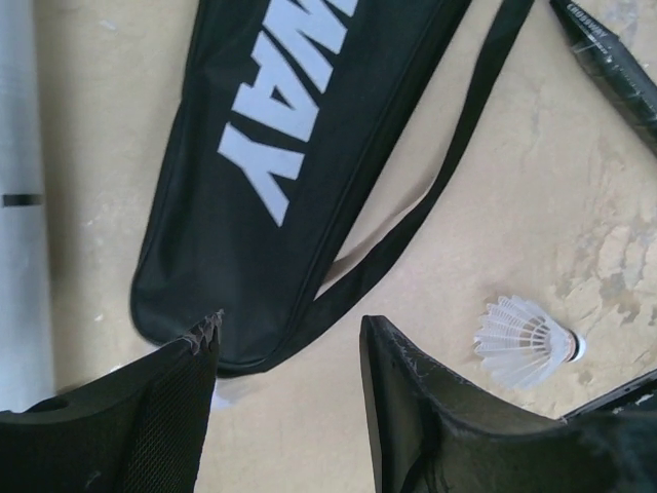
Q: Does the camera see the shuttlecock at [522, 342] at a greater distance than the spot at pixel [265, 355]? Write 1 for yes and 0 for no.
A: 1
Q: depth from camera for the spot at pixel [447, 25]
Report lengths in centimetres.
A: 28.6
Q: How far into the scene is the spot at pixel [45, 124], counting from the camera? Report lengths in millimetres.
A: 249
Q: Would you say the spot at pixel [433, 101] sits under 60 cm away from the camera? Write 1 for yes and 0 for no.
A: 1
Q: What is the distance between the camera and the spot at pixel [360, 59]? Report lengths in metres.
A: 0.275
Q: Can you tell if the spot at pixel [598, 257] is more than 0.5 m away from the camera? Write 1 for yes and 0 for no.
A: 0
